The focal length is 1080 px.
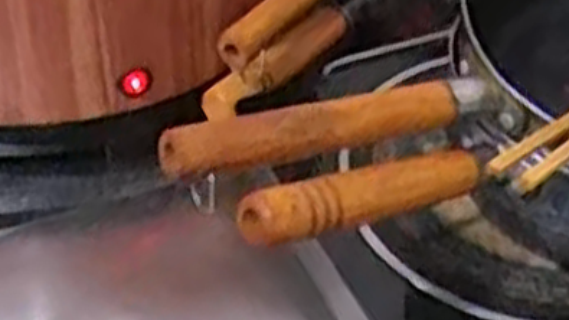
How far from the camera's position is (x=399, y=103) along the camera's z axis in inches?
19.54

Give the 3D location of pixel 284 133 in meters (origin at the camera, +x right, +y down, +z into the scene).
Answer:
(0.000, -0.011, 0.461)

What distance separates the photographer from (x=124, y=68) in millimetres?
658

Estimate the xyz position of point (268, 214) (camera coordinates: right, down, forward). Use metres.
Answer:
(-0.007, 0.022, 0.444)

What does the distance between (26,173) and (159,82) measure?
0.361ft

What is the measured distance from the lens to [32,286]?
2.114 ft

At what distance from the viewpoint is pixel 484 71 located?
525mm

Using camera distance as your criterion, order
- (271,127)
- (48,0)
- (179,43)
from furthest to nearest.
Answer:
(179,43), (48,0), (271,127)

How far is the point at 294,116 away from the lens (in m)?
0.467

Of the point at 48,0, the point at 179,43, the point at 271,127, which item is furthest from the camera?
the point at 179,43

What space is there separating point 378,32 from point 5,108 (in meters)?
0.276

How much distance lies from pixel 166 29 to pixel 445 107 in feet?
0.711

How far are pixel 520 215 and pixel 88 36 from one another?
10.49 inches

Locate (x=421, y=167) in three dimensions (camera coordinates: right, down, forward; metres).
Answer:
(0.063, 0.004, 0.499)

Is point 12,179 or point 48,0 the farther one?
point 12,179

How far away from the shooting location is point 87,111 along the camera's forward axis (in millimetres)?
673

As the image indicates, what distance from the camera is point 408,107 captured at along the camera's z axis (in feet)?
1.636

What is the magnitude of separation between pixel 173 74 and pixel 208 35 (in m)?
0.033

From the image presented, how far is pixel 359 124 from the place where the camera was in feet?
1.589

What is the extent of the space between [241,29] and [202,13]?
0.032 m

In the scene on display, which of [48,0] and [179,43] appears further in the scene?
[179,43]

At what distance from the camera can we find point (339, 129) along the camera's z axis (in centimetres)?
47.6
